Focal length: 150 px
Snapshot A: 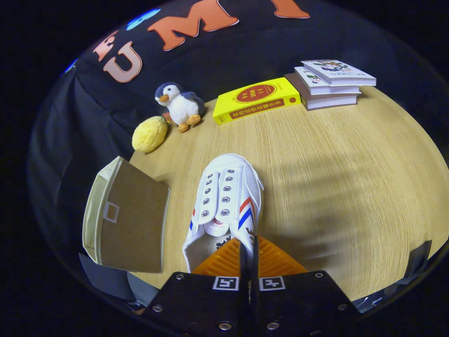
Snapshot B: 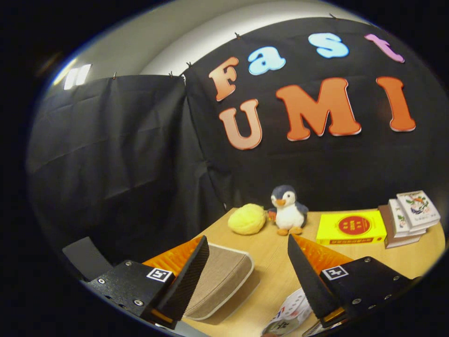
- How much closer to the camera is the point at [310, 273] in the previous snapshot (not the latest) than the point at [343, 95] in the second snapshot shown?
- 39.3cm
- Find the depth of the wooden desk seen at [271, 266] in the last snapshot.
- 36.7cm
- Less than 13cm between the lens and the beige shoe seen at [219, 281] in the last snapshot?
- nope
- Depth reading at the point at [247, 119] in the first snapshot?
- 40.9cm
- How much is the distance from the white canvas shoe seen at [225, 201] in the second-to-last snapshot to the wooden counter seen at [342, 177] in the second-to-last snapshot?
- 20.3cm
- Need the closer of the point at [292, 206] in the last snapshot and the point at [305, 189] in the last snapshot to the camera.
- the point at [292, 206] in the last snapshot
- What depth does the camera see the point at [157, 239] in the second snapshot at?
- 88.8cm
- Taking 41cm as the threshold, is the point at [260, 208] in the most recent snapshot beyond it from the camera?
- yep
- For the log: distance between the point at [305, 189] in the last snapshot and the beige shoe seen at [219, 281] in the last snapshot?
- 69.2cm
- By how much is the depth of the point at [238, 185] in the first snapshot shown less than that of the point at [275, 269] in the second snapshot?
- 18.0cm
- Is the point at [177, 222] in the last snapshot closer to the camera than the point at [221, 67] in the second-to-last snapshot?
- nope
